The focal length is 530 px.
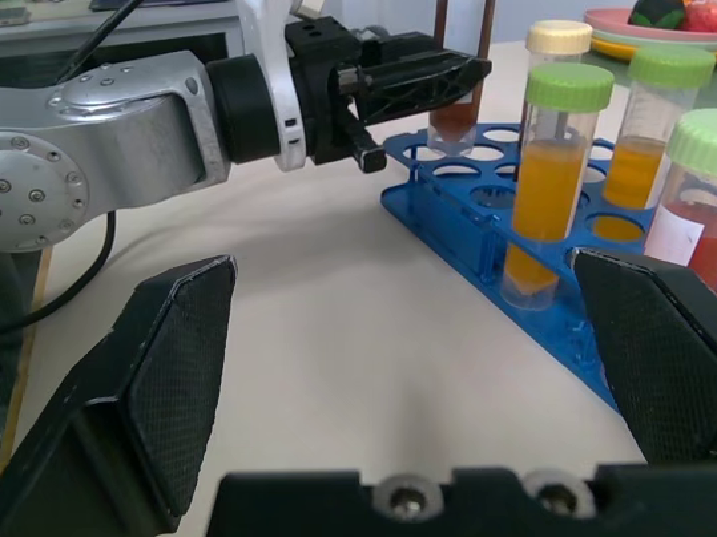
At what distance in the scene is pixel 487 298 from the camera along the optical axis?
279 mm

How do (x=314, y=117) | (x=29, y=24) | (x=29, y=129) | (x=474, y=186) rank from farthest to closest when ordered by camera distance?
(x=29, y=24) > (x=474, y=186) > (x=314, y=117) > (x=29, y=129)

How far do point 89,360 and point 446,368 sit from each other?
191 mm

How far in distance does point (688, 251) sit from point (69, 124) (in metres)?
0.227

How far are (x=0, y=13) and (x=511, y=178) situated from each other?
1.152 m

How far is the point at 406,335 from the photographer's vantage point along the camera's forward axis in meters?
0.257

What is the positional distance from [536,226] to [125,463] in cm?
21.2

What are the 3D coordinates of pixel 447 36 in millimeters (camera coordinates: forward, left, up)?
(275, -47, 121)

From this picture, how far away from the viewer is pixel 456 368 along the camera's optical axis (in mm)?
239

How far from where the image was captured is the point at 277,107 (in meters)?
0.229

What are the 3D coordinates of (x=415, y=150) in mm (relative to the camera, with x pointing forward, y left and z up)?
(339, -37, 76)

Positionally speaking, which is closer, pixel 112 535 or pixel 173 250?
pixel 112 535

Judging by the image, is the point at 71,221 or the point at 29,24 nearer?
the point at 71,221

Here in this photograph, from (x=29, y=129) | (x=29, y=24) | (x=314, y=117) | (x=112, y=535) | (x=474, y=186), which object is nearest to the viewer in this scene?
(x=112, y=535)

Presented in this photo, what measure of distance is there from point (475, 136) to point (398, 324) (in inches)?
5.72

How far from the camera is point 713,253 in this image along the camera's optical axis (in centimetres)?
17.9

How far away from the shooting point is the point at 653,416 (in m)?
0.076

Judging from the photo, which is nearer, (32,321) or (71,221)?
(71,221)

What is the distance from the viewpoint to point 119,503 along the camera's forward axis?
0.065m

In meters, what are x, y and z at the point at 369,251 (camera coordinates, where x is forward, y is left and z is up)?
(0.315, -0.007, 0.010)

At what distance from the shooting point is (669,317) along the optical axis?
0.073m

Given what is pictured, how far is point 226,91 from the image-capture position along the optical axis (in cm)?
22.9
